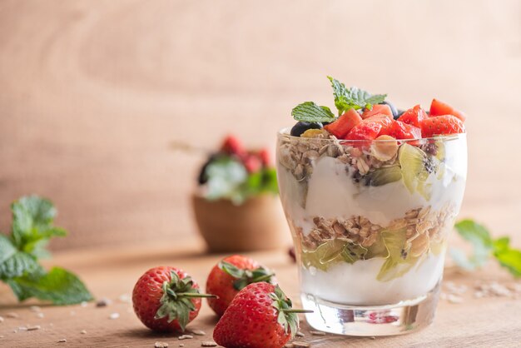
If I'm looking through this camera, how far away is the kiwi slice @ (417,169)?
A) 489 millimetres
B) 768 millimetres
A)
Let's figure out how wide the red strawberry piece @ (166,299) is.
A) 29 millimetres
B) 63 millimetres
A)
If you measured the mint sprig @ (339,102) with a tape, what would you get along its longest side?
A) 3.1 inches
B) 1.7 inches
B)
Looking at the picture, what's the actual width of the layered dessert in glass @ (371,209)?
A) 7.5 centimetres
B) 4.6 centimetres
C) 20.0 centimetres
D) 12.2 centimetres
A)
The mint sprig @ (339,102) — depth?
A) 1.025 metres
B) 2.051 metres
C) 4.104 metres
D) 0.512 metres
D)
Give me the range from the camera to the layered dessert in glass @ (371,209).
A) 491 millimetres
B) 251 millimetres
A)
